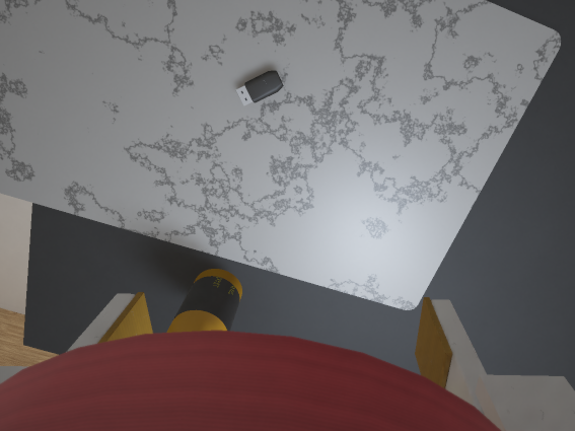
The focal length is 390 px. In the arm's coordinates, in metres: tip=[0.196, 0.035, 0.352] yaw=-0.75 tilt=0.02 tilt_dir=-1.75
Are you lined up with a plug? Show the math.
Plug: at (260, 87)
Where the gripper would land: (312, 129)
Gap right in the picture ≈ -0.043 m
Gap up in the picture ≈ 0.035 m
Picture right, in the arm's axes = (cos(yaw), sin(yaw)) = (cos(-0.75), sin(-0.75)) = (0.732, -0.682)
Picture up, in the arm's axes = (-sin(yaw), cos(yaw)) = (0.682, 0.732)
Move = gap right * picture right + gap up * picture up = -0.043 * (0.732, -0.682) + 0.035 * (0.682, 0.732) = (-0.008, 0.055) m
Goal = tip + move = (0.196, 0.035) + (-0.008, 0.055) = (0.188, 0.090) m
Length of the move = sqrt((-0.008)^2 + 0.055^2) = 0.056 m
Lined up (within 0.02 m)? 0.056 >= 0.02, so no
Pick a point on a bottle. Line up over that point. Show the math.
Bottle: at (209, 303)
Where the gripper would land: (312, 129)
Gap right in the picture ≈ -0.093 m
Gap up in the picture ≈ -0.148 m
Picture right, in the arm's axes = (cos(yaw), sin(yaw)) = (cos(-0.75), sin(-0.75)) = (0.732, -0.682)
Picture up, in the arm's axes = (-sin(yaw), cos(yaw)) = (0.682, 0.732)
Move = gap right * picture right + gap up * picture up = -0.093 * (0.732, -0.682) + (-0.148) * (0.682, 0.732) = (-0.169, -0.045) m
Goal = tip + move = (0.196, 0.035) + (-0.169, -0.045) = (0.027, -0.010) m
Length of the move = sqrt((-0.169)^2 + (-0.045)^2) = 0.175 m
Lined up before the move (within 0.02 m)? 0.175 >= 0.02, so no
